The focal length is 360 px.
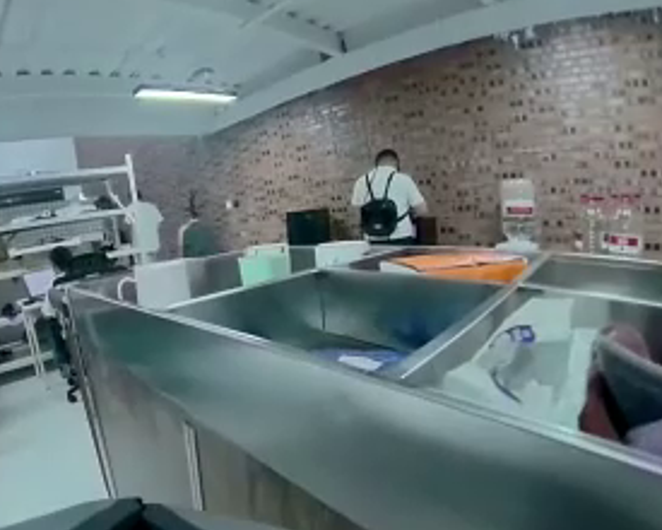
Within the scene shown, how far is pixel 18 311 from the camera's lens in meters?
2.333

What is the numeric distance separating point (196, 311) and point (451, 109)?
3546 mm

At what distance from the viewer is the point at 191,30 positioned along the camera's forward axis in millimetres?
2871

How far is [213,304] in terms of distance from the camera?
0.333 metres

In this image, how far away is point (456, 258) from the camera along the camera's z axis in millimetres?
485

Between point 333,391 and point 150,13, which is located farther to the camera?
point 150,13

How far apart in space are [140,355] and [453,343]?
0.256 m

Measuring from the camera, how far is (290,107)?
166.56 inches

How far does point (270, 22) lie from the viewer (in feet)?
9.561

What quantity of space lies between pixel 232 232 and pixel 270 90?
6.244 ft

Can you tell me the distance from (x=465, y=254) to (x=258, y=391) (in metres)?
0.399

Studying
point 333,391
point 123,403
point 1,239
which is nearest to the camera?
point 333,391

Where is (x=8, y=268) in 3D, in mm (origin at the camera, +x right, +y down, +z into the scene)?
(-2552, -69, 2169)

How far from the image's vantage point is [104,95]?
10.225 ft

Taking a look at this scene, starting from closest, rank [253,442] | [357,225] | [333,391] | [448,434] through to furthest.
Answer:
1. [448,434]
2. [333,391]
3. [253,442]
4. [357,225]

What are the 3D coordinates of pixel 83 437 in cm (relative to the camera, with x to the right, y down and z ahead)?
(-135.9, 101.5, 160.6)

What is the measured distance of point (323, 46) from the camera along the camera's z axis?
353.6cm

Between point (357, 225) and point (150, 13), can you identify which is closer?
point (150, 13)

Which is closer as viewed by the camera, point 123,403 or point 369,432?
point 369,432

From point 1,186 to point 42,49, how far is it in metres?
1.270

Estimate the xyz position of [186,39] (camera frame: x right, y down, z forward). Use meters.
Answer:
(-1.105, -2.128, 3.015)

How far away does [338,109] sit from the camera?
154.57 inches

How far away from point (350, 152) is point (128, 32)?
2363mm
